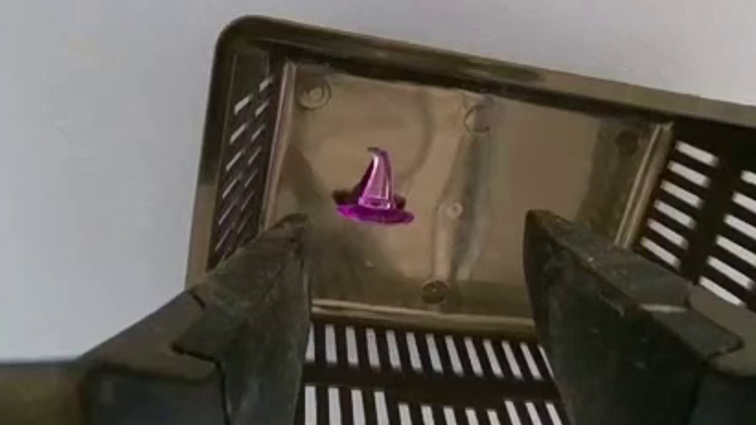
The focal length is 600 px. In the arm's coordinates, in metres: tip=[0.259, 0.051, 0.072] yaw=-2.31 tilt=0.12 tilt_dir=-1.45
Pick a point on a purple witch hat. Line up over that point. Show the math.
Purple witch hat: pixel (372, 186)
Going straight down, the gripper lands at: (377, 148)
Offset right in the image ≈ -0.002 m
Offset up in the image ≈ -0.011 m
Image right, in the arm's axes = (cos(yaw), sin(yaw)) = (cos(-2.31), sin(-2.31)) = (-0.674, -0.739)
Image up, in the arm's axes = (-sin(yaw), cos(yaw)) = (0.739, -0.674)
Move = offset right × image right + offset up × image up = -0.002 × (-0.674, -0.739) + (-0.011) × (0.739, -0.674) = (-0.007, 0.009) m
New position = tip + move = (0.259, 0.051) + (-0.007, 0.009) = (0.252, 0.060) m
Length of the move = √((-0.007)² + 0.009²) = 0.011 m
Lined up before the move (within 0.02 m)? 0.011 < 0.02, so yes
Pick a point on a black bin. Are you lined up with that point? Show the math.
Black bin: pixel (510, 214)
Going straight down, the gripper lands at: (377, 148)
Offset right in the image ≈ 0.043 m
Offset up in the image ≈ -0.023 m
Image right, in the arm's axes = (cos(yaw), sin(yaw)) = (cos(-2.31), sin(-2.31)) = (-0.674, -0.739)
Image up, in the arm's axes = (-sin(yaw), cos(yaw)) = (0.739, -0.674)
Move = offset right × image right + offset up × image up = 0.043 × (-0.674, -0.739) + (-0.023) × (0.739, -0.674) = (-0.046, -0.016) m
New position = tip + move = (0.259, 0.051) + (-0.046, -0.016) = (0.213, 0.035) m
Length of the move = √((-0.046)² + (-0.016)²) = 0.049 m
Lined up (within 0.02 m)? 0.049 ≥ 0.02, so no
